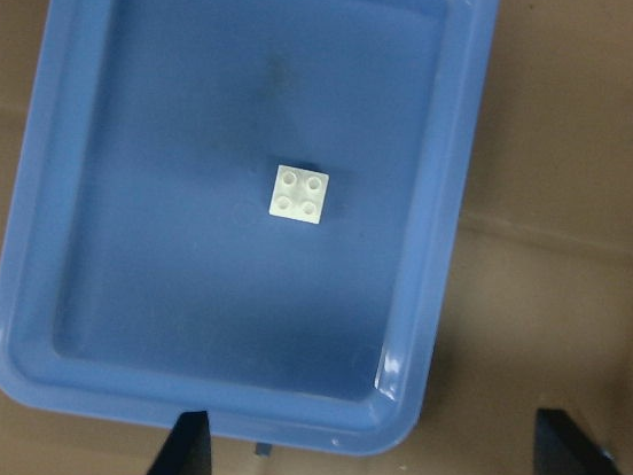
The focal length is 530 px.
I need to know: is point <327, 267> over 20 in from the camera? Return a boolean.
false

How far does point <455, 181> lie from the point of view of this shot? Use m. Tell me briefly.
The estimated depth of point <455, 181> from the camera is 0.33 m.

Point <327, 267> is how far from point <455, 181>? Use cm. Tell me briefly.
The straight-line distance between point <455, 181> and point <327, 267> is 10 cm.

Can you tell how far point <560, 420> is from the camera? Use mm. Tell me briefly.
From where the picture was taken, point <560, 420> is about 135 mm away.

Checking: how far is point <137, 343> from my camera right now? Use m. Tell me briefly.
The distance between the lens and point <137, 343> is 0.36 m.

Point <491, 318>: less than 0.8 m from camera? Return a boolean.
true

